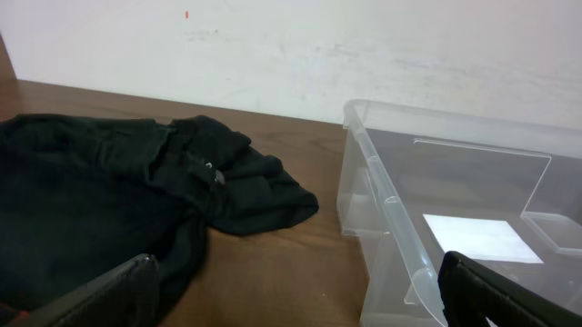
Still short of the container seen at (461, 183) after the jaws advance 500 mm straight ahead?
no

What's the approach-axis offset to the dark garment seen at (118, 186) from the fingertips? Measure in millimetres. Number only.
163

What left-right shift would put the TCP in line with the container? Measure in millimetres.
231 right

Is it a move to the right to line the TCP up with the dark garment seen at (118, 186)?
no

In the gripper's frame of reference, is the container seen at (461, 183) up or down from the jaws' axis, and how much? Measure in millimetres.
127 down

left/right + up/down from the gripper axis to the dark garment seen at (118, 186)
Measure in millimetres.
161 left, 66 down

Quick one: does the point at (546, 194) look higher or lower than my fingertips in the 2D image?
higher

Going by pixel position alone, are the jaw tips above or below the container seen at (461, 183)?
below

